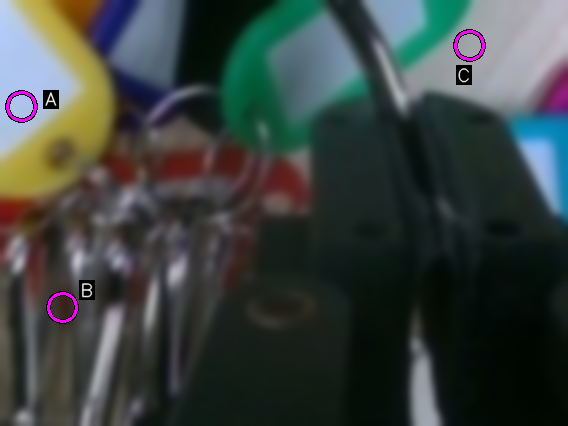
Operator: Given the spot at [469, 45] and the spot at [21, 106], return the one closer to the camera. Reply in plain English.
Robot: The spot at [21, 106], by the look of it.
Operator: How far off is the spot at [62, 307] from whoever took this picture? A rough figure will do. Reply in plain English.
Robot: Maybe 0.10 m.
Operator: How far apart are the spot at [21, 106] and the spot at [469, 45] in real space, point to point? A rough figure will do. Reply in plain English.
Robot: ~0.07 m
